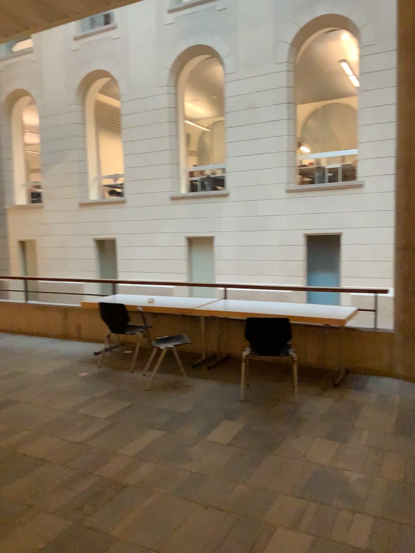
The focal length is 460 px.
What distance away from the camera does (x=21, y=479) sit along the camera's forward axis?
2998 millimetres

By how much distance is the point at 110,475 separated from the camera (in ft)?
9.94

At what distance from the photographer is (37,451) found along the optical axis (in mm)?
3381

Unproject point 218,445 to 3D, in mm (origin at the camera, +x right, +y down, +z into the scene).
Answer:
(75, 1277, 3443)

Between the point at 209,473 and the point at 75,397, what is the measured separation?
6.42ft

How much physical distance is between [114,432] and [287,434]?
4.52 feet

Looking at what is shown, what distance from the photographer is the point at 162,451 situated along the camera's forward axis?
3355 mm

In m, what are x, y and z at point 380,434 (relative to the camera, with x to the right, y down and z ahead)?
(1.34, 1.24, 3.57)

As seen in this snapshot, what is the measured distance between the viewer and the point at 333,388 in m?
4.59

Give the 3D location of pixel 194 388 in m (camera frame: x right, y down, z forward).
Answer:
(-0.14, 1.17, 4.72)

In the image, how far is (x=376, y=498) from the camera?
2.71 m

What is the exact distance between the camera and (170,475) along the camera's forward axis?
3.02 meters

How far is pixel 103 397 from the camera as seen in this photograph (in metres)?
4.49

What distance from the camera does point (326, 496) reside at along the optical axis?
274 cm
